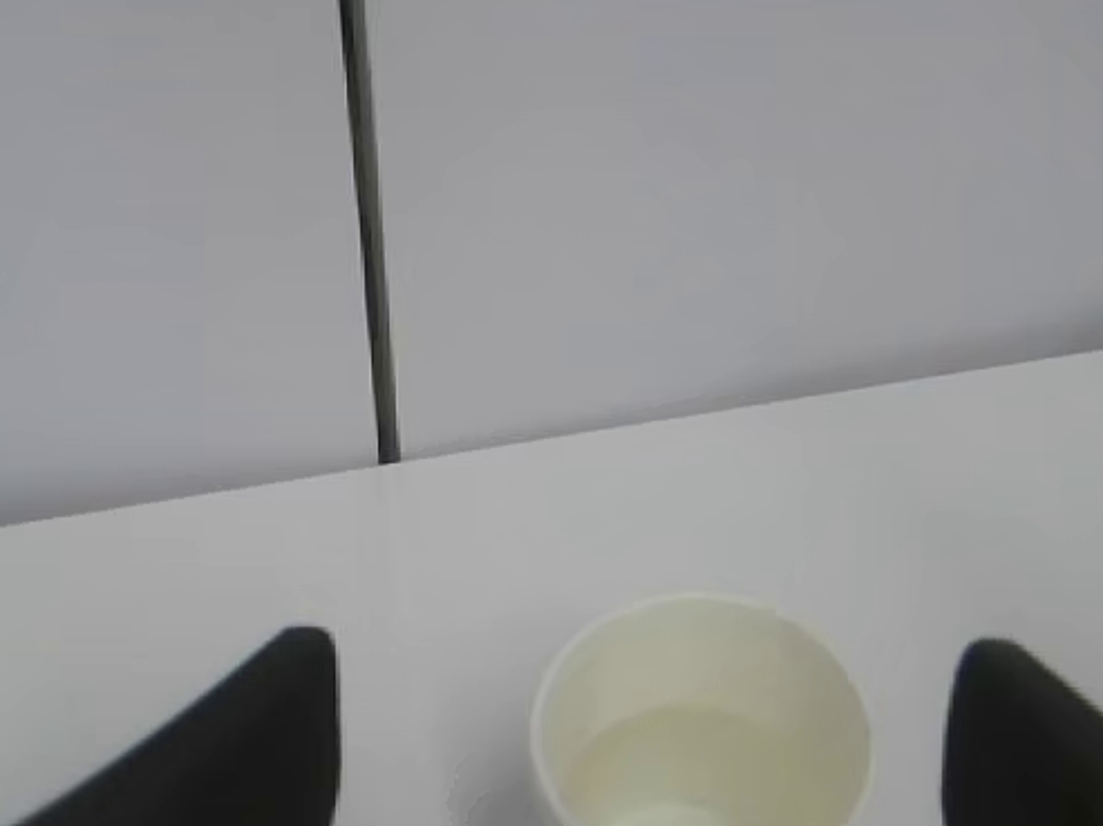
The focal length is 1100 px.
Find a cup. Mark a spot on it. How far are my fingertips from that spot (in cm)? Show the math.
Where the fingertips would meet: at (653, 683), depth: about 12.0 cm
Cup: at (701, 737), depth: about 27.4 cm
Forward = object depth - fingertip depth = 27.4 - 12.0 = 15.4 cm
Right of the fingertips: about 1.5 cm
Down from the fingertips: about 5.4 cm
Total distance = sqrt(forward^2 + right^2 + down^2) = sqrt(15.4^2 + 1.5^2 + 5.4^2) = 16.4 cm
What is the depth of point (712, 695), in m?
0.263
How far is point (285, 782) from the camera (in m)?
0.102
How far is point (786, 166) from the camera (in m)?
0.454
